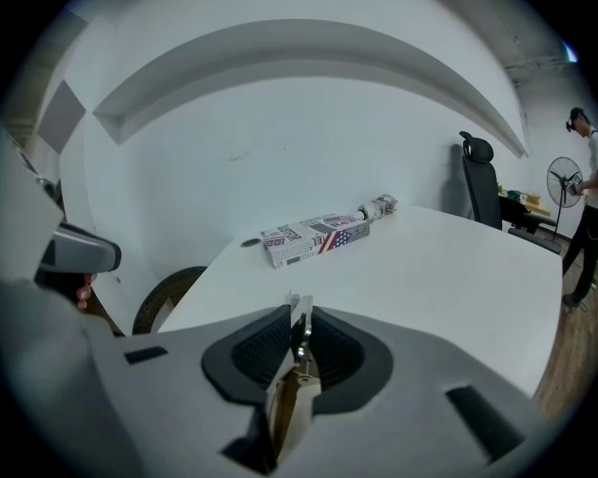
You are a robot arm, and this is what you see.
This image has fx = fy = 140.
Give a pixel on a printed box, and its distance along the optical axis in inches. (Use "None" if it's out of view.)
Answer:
x=315, y=237, 12 inches
